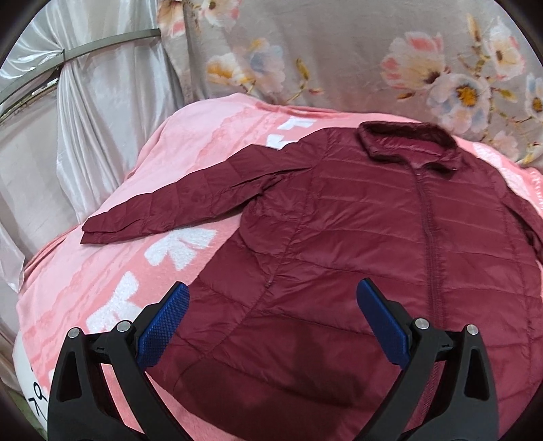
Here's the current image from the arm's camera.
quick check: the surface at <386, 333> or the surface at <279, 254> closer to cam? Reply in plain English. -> The nearer one is the surface at <386, 333>.
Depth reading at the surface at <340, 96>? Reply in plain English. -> That's 49.0 cm.
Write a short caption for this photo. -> Gripper over a jacket on a bed
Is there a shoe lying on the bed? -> No, there isn't.
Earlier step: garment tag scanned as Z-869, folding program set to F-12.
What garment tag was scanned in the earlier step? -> Z-869
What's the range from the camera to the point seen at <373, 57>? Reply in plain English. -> Roughly 34.3 cm from the viewpoint.
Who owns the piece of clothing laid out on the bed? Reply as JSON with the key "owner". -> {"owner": "can't tell from the photo"}
